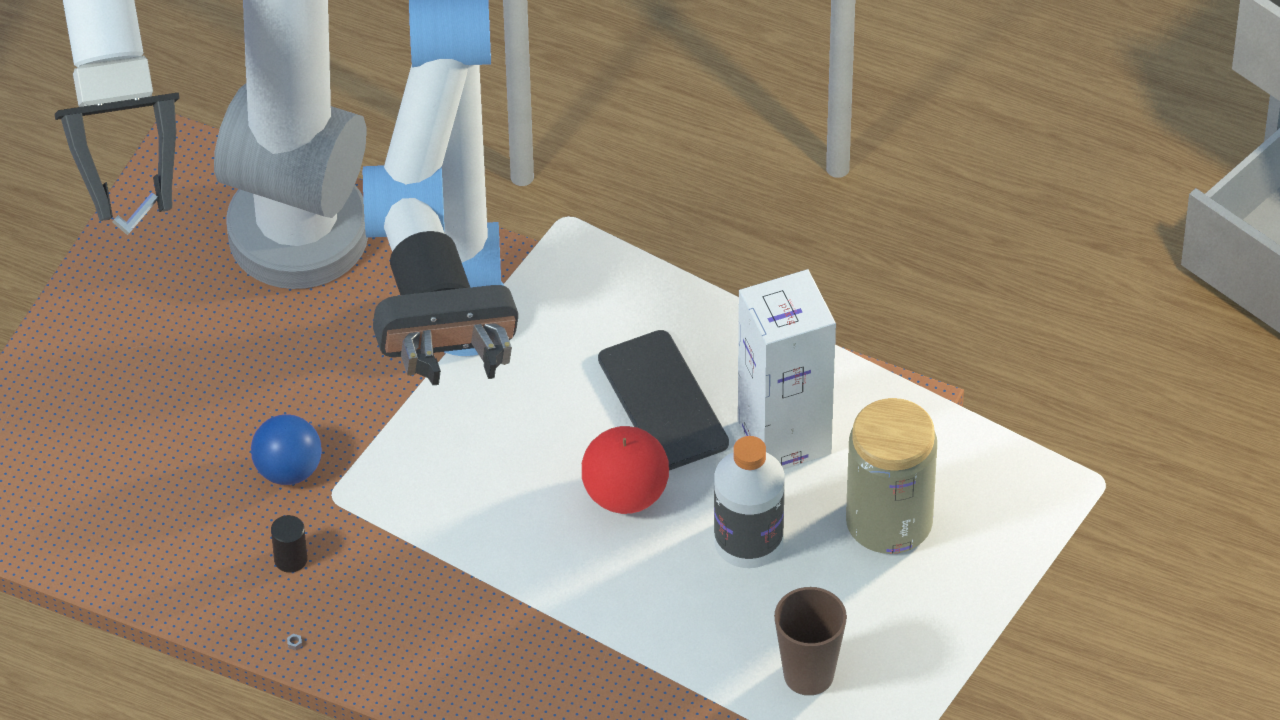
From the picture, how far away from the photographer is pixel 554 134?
645.5 cm

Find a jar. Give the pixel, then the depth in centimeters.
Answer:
[891,476], 489.2 centimeters

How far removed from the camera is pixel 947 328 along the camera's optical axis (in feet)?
20.559

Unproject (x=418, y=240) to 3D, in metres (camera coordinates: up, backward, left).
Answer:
(0.108, -4.838, 0.201)

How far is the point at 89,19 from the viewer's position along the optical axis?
15.621ft

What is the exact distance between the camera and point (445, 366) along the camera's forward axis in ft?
16.847

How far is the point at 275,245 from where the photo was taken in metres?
5.184

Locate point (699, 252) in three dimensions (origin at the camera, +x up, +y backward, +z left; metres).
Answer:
(0.128, -6.340, -0.071)

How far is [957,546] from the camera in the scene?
4998 millimetres

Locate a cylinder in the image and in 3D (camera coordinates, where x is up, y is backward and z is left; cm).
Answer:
[289,543], at (-17.0, -494.9, 32.5)

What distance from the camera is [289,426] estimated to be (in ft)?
16.434

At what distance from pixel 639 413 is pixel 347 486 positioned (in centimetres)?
28.8

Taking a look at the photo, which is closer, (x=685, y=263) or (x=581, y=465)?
(x=581, y=465)

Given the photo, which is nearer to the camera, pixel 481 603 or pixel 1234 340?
pixel 481 603

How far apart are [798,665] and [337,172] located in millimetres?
679

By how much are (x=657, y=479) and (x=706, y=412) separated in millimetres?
131

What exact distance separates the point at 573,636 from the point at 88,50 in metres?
0.708

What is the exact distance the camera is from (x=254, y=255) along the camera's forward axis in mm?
5177

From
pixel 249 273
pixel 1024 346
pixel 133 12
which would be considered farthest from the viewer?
pixel 1024 346
